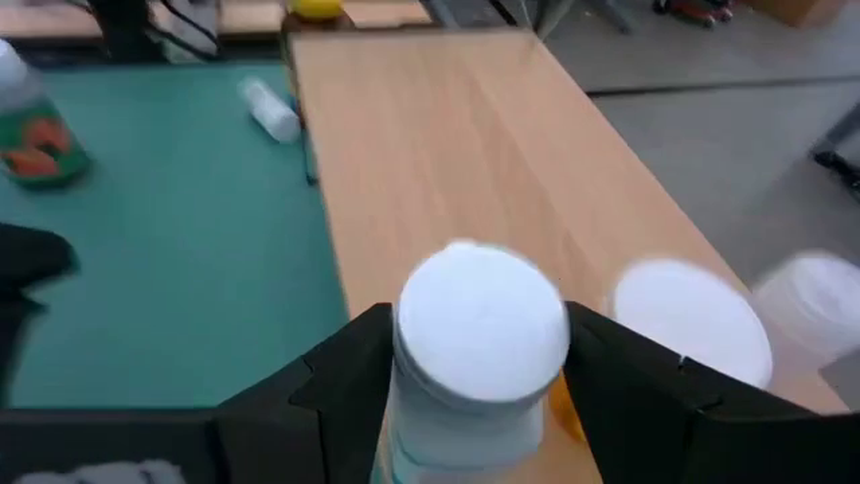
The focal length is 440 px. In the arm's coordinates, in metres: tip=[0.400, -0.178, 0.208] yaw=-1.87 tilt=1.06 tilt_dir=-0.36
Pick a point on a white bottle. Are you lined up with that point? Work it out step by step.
White bottle: at (481, 334)
Going straight down, the gripper lands at: (473, 319)
Gap right in the picture ≈ -0.001 m
Gap up in the picture ≈ -0.011 m
Picture right, in the arm's axes = (cos(yaw), sin(yaw)) = (cos(-1.87), sin(-1.87)) = (-0.295, -0.956)
Picture up, in the arm's axes = (-sin(yaw), cos(yaw)) = (0.956, -0.295)
Move = gap right × picture right + gap up × picture up = -0.001 × (-0.295, -0.956) + (-0.011) × (0.956, -0.295) = (-0.010, 0.004) m
Target = tip + move = (0.400, -0.178) + (-0.010, 0.004) = (0.390, -0.174) m
Distance to move = √((-0.010)² + 0.004²) = 0.011 m
Lined up (within 0.02 m)? 0.011 < 0.02, so yes
